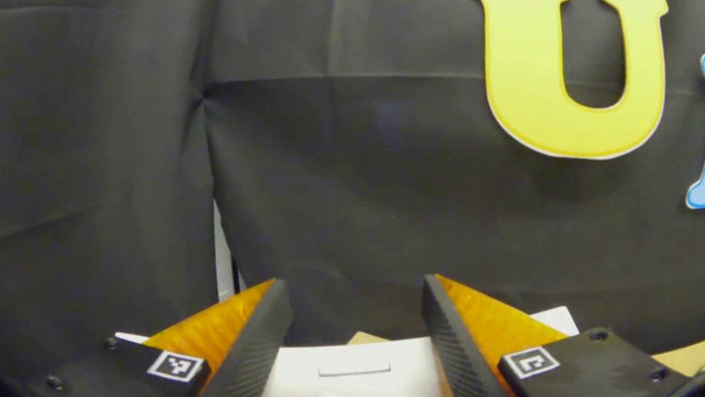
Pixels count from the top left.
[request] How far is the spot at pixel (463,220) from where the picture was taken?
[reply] About 41.1 centimeters from the camera.
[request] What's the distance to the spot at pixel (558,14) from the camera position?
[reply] That's 27.9 centimeters.
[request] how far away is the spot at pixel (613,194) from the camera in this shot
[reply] It's about 32.7 centimeters away.
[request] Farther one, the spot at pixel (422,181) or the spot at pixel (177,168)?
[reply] The spot at pixel (177,168) is more distant.
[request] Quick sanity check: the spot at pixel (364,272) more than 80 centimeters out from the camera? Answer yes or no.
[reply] no
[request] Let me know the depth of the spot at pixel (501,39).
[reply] 31.7 centimeters or so.
